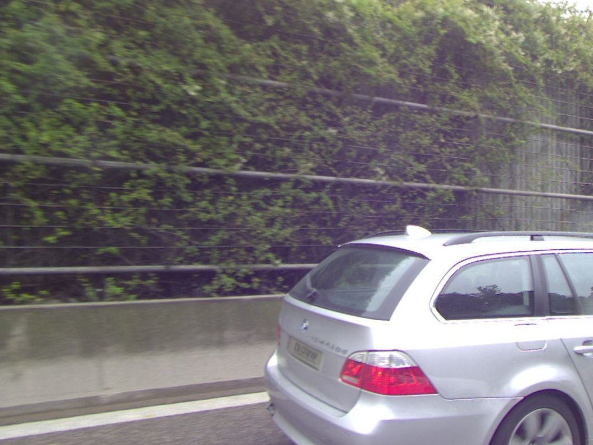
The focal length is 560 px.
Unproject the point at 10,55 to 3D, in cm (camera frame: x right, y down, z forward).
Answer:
(-253, -145, 563)

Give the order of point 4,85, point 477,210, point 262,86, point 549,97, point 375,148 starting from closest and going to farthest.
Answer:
point 4,85, point 262,86, point 375,148, point 477,210, point 549,97

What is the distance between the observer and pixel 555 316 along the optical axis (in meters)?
2.91

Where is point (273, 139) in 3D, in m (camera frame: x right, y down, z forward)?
(-0.24, -0.93, 6.66)

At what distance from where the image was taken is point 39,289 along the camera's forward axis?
579 centimetres

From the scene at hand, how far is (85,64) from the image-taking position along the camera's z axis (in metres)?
5.84

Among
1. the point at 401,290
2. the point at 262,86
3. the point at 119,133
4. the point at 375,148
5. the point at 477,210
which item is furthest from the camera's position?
the point at 477,210

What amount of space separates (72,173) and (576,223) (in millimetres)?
7238

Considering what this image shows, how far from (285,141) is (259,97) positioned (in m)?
0.56

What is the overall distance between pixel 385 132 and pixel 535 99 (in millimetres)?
2680

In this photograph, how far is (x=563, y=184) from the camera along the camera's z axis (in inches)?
337

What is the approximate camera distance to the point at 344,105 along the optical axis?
6685 mm

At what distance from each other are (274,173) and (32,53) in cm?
245

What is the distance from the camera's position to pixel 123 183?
6024 millimetres

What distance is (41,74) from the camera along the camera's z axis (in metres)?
5.68

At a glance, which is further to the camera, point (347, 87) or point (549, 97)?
point (549, 97)

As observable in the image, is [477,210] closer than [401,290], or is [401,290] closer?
[401,290]

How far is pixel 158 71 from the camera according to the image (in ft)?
19.8

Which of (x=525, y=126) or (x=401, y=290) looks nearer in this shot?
(x=401, y=290)

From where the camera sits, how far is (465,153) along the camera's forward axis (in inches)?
297

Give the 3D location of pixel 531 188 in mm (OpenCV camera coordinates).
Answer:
(3475, -497, 7836)

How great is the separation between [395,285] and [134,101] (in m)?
4.15

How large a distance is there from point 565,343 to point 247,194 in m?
4.08
